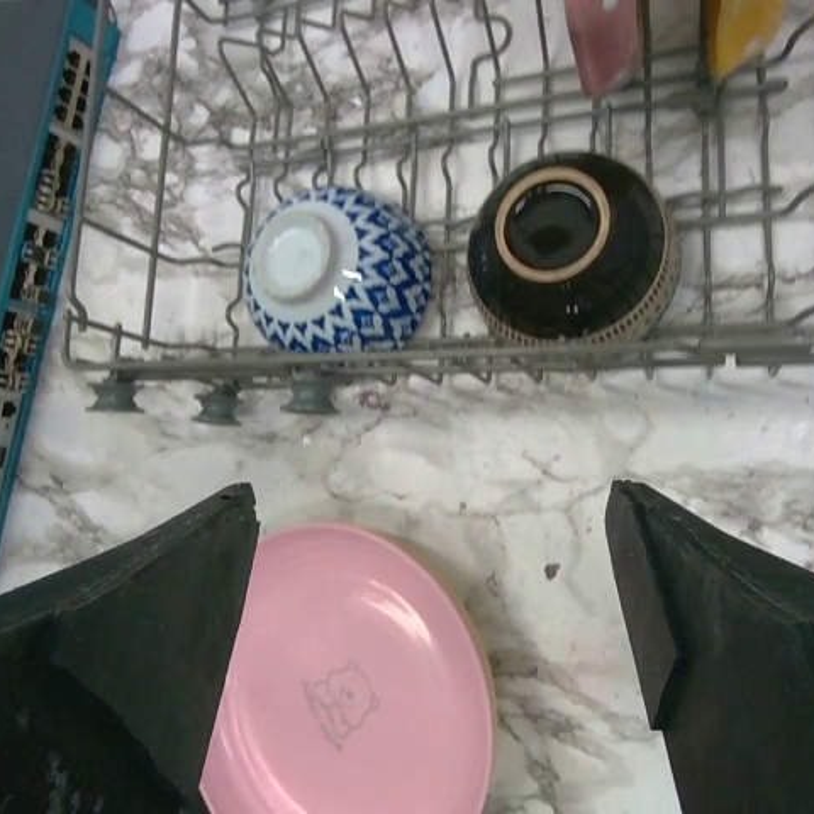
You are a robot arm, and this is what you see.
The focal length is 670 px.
the dark bowl seen at [575, 238] horizontal offset from tool tip - 0.058 meters to the right.
left/right shift for the blue-and-white bowl seen at [338, 262] - 0.058 meters to the left.
required lateral move for the plate seen at [356, 708] - Left.
forward TCP travel left to the dark bowl seen at [575, 238] - 0.172 meters.
